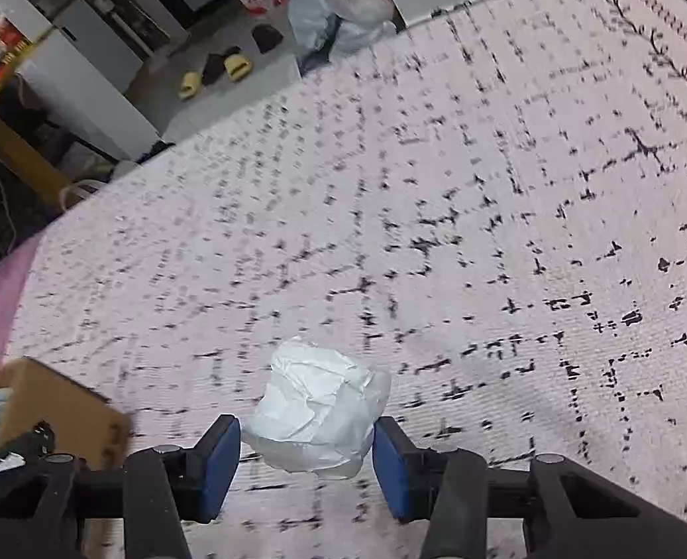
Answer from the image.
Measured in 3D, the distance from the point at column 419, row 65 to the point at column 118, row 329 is 0.354 metres.
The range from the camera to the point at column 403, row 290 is 0.279 metres.
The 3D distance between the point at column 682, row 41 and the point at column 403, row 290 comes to 0.282 metres.
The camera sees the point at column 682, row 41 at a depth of 0.267 metres.
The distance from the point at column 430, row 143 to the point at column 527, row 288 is 0.145 metres.
